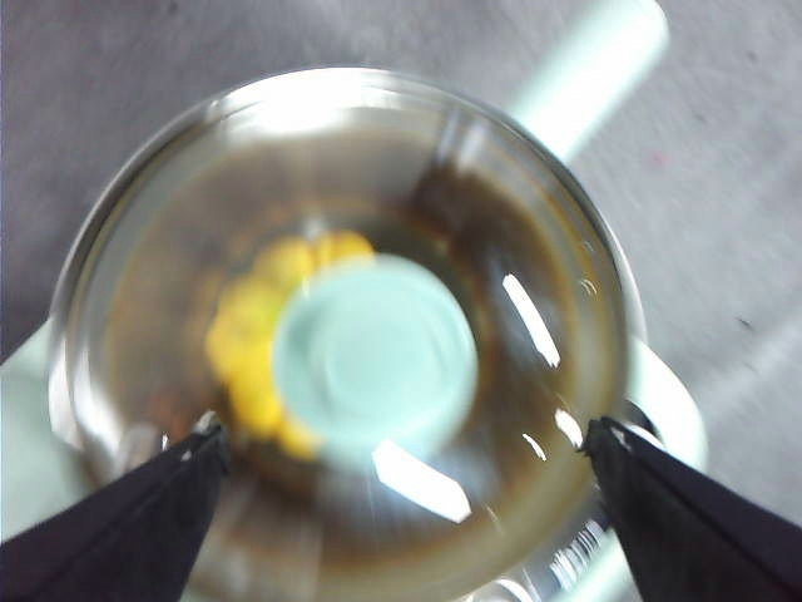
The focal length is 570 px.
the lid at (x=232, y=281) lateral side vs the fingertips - left
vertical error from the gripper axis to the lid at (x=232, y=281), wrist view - 20 millimeters up
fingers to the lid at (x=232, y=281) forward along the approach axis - 48 millimeters
